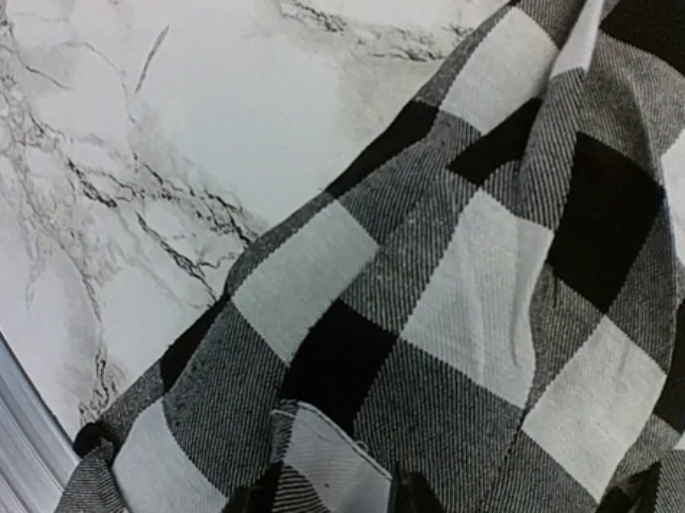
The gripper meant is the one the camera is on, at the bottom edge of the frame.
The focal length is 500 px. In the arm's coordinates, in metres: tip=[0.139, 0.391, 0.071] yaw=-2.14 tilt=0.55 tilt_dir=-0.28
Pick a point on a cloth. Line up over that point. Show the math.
Cloth: at (525, 309)
Going straight down, the gripper lands at: (320, 492)
Gap right in the picture ≈ 0.048 m
Gap up in the picture ≈ 0.039 m
Picture right, in the arm's axes = (cos(yaw), sin(yaw)) = (cos(-2.14), sin(-2.14)) = (-0.539, -0.842)
Picture up, in the arm's axes = (-sin(yaw), cos(yaw)) = (0.842, -0.539)
Move = gap right * picture right + gap up * picture up = 0.048 * (-0.539, -0.842) + 0.039 * (0.842, -0.539) = (0.007, -0.061) m
New position = tip + move = (0.139, 0.391) + (0.007, -0.061) = (0.146, 0.330) m
Distance to move = sqrt(0.007^2 + (-0.061)^2) = 0.061 m
Lined up before the move (within 0.02 m)? 0.061 >= 0.02, so no
